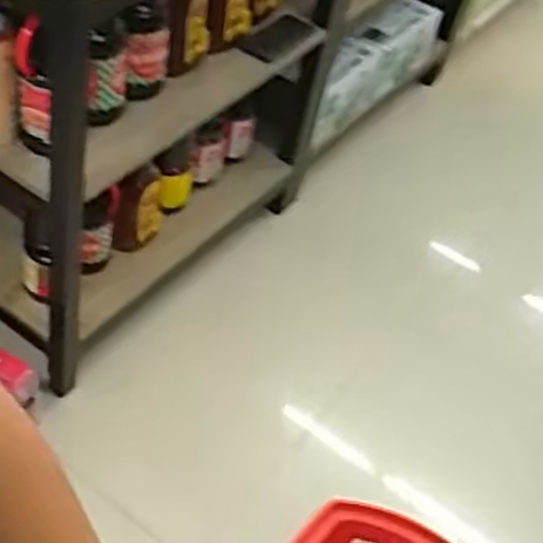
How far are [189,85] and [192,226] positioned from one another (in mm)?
419

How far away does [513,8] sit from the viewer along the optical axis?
271.6 centimetres

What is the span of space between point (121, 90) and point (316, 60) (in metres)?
0.518

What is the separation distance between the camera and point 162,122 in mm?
1518

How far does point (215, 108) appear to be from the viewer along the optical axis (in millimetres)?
1591

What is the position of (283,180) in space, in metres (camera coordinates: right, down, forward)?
(0.021, -0.194, 1.940)

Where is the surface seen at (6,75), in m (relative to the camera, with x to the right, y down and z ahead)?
(-0.391, -0.289, 1.295)

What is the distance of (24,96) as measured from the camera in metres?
1.322

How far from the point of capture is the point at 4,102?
1.322 metres

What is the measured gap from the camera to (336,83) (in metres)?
2.084

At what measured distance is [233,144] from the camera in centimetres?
187.0

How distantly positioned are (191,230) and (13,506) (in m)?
1.526

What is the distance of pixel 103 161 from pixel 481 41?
169.3 cm

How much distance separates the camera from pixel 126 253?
1.756 metres

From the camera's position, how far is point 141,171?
1.567m

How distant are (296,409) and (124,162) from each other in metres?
1.587

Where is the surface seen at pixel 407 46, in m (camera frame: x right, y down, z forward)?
(0.313, -0.527, 2.187)
